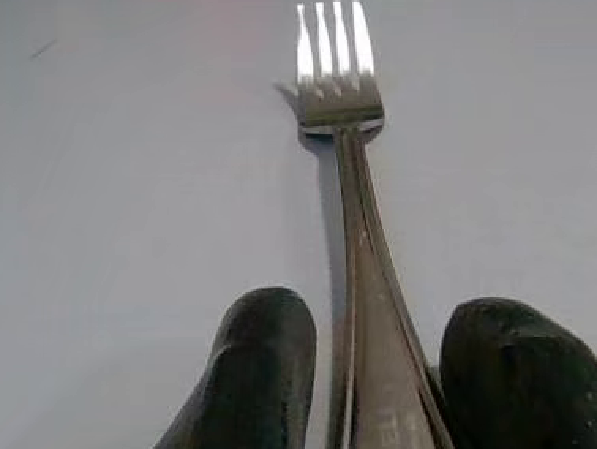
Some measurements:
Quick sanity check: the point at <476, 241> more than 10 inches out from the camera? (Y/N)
N
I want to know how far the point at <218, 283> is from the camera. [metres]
0.134 metres
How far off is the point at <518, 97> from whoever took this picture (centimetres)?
18.6 centimetres
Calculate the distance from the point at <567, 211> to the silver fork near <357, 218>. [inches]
1.9 inches
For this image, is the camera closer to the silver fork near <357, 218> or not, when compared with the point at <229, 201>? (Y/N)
Y
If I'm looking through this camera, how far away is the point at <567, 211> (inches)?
5.5 inches
